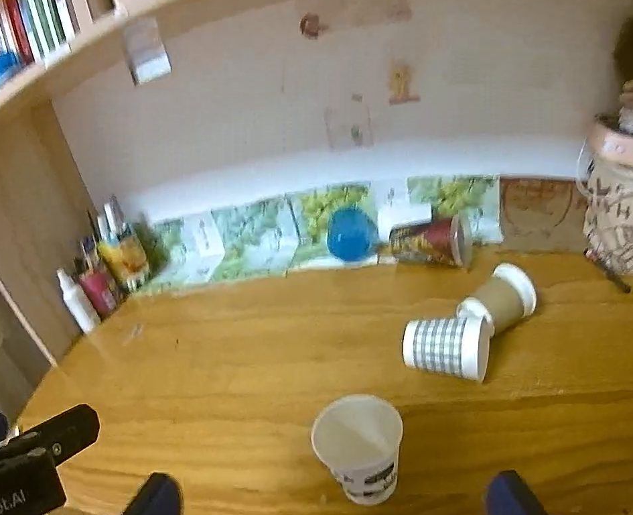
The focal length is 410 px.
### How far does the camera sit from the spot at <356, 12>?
~550 millimeters

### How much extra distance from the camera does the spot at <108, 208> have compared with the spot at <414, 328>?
~295 millimeters

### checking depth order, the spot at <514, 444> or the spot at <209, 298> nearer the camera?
the spot at <514, 444>

